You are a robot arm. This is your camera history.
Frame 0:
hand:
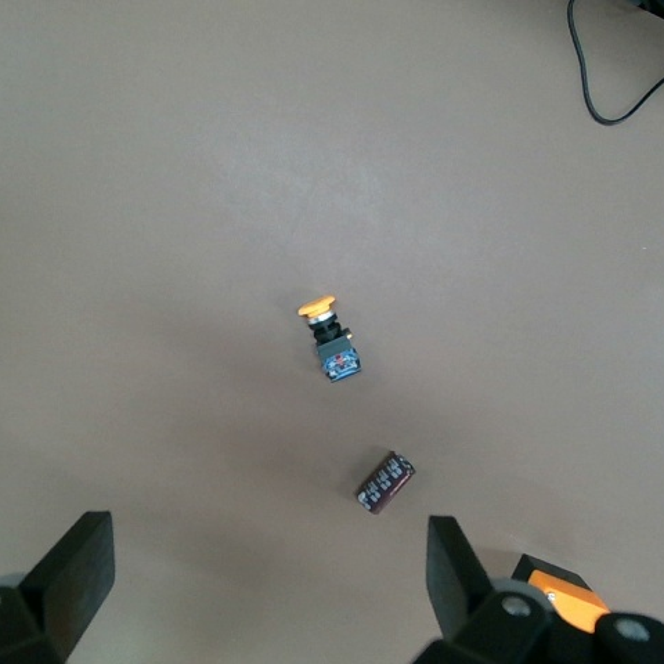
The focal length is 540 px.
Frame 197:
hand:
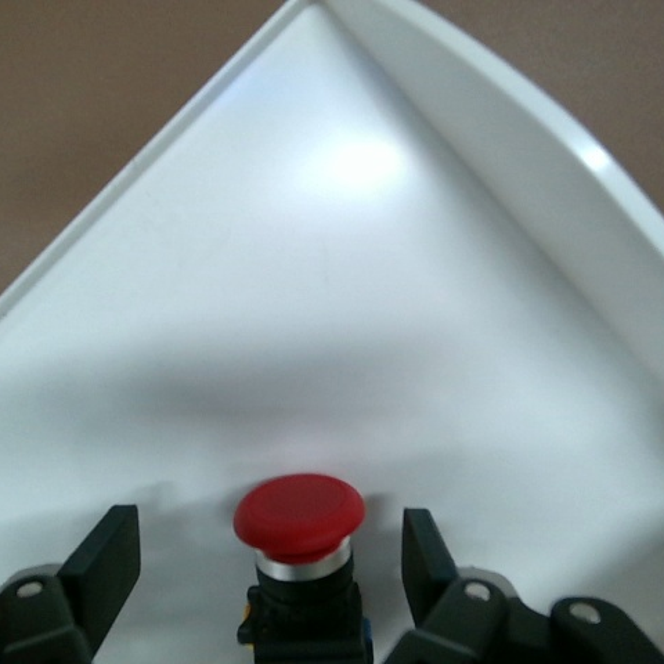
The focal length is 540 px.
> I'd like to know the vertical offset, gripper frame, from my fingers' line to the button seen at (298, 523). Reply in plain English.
Jog 0.2 centimeters up.
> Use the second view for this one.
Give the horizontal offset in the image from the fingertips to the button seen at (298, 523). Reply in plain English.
Approximately 0.7 centimeters right.
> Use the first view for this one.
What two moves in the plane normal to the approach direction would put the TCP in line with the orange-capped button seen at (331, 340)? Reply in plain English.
Jog 3.4 centimeters right and 1.1 centimeters up.
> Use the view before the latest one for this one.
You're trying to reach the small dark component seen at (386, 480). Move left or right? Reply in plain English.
Looks like right.
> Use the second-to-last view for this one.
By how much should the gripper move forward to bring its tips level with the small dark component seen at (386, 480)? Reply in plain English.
36.6 centimeters more.
